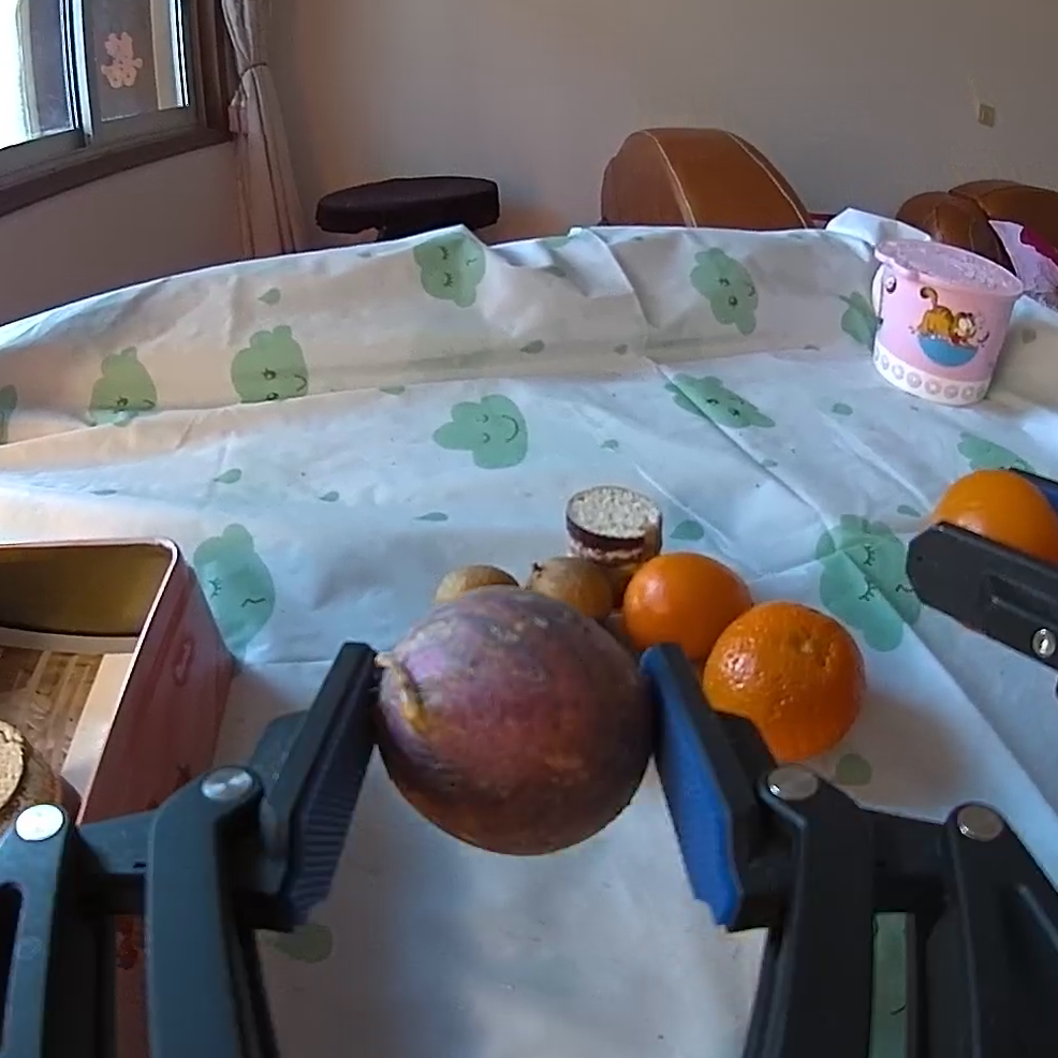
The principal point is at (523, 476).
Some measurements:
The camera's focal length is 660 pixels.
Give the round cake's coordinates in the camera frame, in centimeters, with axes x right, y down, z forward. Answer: [3.4, 1.0, 20.9]
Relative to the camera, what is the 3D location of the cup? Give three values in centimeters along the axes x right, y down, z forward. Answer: [25.9, -9.1, 32.0]
